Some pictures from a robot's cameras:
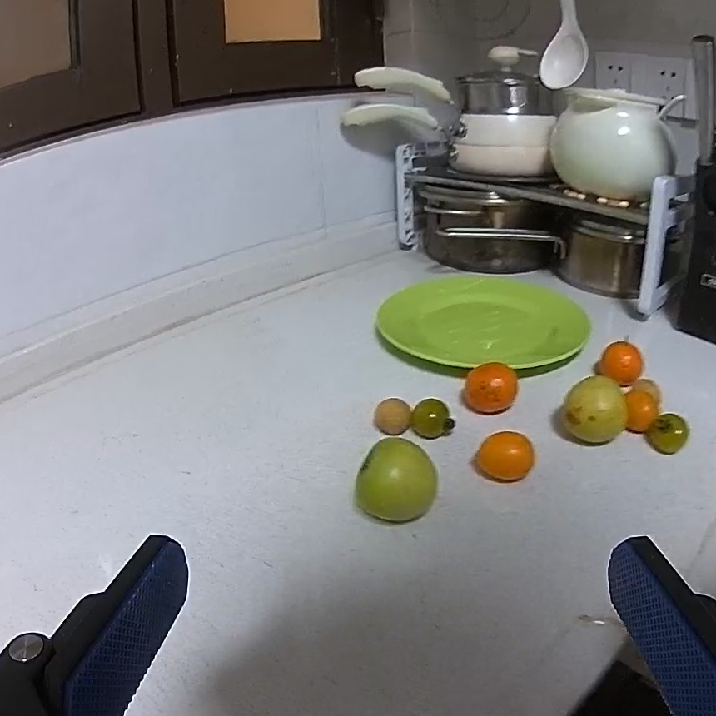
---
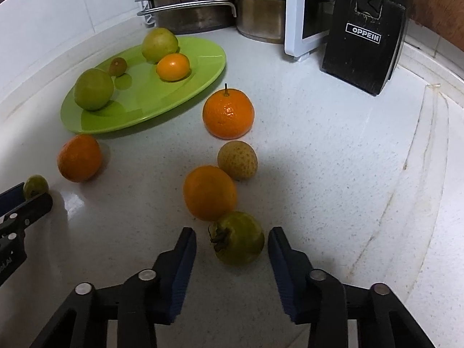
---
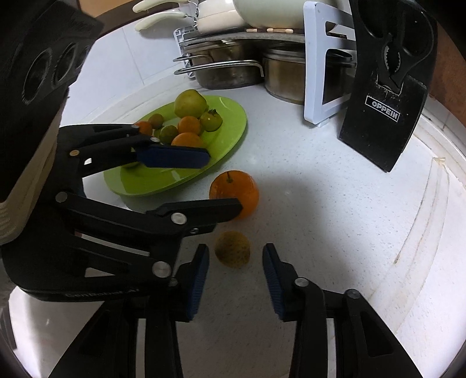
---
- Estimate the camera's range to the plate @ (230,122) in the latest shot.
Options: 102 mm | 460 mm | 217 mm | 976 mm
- 217 mm
